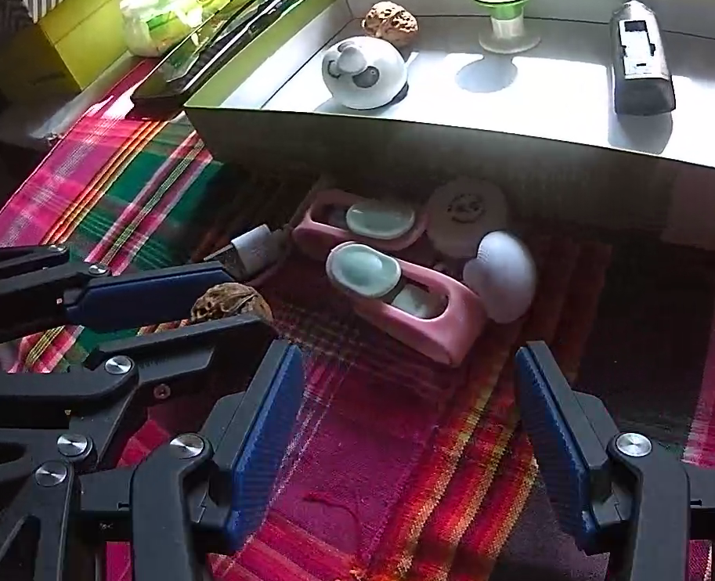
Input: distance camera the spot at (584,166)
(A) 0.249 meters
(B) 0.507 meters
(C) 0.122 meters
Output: C
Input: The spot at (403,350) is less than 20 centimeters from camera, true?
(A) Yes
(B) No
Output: A
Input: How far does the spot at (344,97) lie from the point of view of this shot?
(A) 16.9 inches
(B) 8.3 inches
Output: B
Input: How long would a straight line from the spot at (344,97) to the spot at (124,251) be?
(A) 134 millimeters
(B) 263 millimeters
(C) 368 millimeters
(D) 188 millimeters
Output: A
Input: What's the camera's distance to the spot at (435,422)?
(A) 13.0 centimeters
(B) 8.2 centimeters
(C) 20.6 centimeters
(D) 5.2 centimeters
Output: A
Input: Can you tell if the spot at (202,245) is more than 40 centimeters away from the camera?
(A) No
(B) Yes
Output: A
